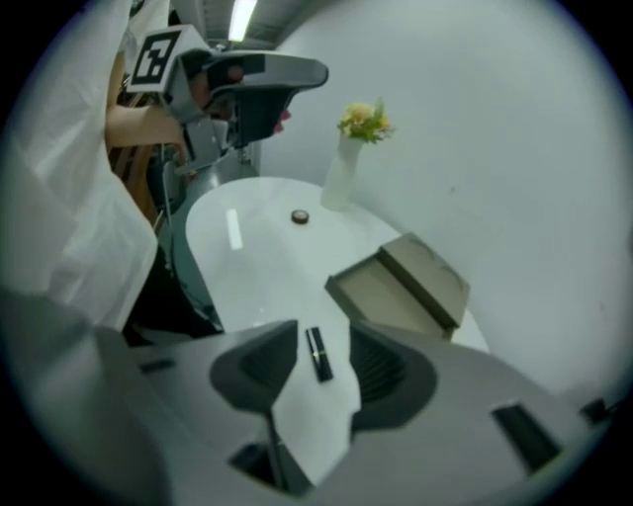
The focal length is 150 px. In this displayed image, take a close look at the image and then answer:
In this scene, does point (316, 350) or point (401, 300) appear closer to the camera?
point (316, 350)

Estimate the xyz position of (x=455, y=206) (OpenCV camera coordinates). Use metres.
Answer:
(0.393, -0.124, 0.333)

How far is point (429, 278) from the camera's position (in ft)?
0.918

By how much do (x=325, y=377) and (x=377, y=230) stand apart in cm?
42.7

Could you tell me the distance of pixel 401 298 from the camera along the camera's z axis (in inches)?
10.96

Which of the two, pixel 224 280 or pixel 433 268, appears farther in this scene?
pixel 433 268

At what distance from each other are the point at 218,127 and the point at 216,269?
22.3cm

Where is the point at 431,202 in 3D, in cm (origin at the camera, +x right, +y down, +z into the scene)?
(35.3, -14.8, 39.3)

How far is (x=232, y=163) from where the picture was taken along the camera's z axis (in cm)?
303.1

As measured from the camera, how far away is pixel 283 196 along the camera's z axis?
0.505m

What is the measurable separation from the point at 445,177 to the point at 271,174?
6.359ft

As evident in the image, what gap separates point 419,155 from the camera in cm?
38.4

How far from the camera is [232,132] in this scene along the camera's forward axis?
0.448 feet

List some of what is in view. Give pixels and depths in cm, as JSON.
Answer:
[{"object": "lipstick", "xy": [317, 354], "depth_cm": 17.1}, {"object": "box", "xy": [406, 282], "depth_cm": 30.1}]

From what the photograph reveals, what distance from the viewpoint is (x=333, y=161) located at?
413mm

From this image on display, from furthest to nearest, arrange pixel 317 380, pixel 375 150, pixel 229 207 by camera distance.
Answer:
pixel 375 150, pixel 229 207, pixel 317 380

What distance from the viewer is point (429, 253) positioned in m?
0.359

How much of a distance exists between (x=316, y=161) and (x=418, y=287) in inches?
36.93
